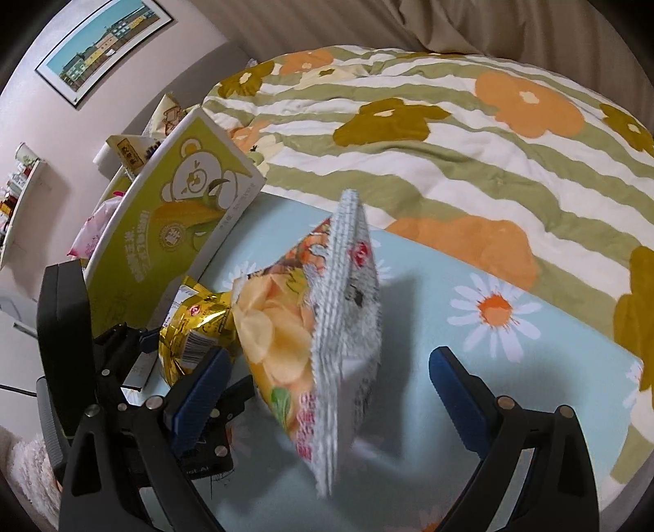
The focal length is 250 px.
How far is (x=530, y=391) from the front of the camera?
0.322 ft

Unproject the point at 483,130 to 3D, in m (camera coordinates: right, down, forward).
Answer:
(0.320, -0.307, 0.378)

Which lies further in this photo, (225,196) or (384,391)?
(225,196)

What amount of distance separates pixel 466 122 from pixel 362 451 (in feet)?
1.959

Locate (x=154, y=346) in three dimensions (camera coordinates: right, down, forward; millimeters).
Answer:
(-146, 56, 169)

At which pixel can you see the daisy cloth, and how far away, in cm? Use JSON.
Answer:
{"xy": [510, 369], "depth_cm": 11.1}

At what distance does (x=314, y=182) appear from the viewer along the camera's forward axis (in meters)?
0.522

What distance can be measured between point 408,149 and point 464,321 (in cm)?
41.1

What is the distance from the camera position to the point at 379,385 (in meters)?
0.140

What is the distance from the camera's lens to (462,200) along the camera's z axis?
0.367m

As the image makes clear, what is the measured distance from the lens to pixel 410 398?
12.9 cm

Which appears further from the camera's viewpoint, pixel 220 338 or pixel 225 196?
pixel 225 196

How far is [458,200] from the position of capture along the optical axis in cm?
37.0

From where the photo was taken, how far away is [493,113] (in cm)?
38.7

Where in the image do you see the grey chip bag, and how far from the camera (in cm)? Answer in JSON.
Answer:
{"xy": [327, 327], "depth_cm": 9.4}

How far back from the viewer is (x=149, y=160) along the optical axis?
5.99 inches

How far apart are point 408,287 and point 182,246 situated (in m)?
0.208

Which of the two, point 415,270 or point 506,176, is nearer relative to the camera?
point 415,270

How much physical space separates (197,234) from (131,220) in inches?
2.92
